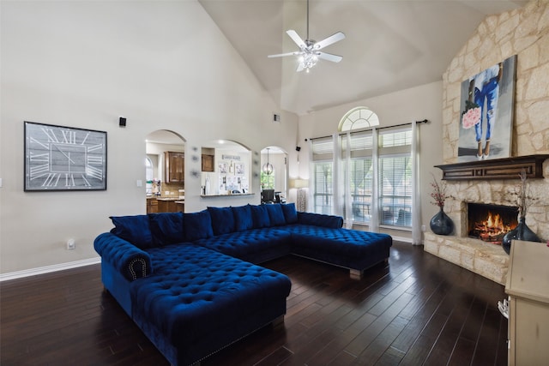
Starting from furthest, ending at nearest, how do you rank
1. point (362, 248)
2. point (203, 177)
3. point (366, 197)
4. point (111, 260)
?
point (203, 177)
point (366, 197)
point (362, 248)
point (111, 260)

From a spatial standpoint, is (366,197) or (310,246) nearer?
(310,246)

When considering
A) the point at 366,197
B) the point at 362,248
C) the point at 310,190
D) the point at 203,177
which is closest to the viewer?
the point at 362,248

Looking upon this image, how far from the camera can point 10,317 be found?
257 centimetres

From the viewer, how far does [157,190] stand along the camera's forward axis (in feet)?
30.0

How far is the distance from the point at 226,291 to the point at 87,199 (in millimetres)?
3594

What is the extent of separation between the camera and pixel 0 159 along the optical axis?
3.58 m

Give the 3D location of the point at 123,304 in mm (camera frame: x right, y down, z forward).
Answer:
(-1504, 1217, 2574)

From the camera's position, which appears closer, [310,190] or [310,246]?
[310,246]

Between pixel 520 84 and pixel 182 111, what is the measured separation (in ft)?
18.7

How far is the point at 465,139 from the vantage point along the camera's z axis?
14.8ft

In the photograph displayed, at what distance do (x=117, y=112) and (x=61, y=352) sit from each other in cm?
380

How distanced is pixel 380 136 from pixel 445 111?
1.51 metres

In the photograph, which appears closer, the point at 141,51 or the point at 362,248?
the point at 362,248

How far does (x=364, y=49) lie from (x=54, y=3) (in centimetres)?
539

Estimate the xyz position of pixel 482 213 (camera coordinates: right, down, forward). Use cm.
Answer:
(374, 54, 464)

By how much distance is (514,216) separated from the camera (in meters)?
4.14

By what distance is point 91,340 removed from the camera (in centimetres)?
219

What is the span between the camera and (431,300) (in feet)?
9.61

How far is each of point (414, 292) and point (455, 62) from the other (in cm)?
429

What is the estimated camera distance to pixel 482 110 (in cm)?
418

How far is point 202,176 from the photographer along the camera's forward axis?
32.7 feet

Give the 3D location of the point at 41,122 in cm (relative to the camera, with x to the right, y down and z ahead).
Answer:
(-349, -91, 386)
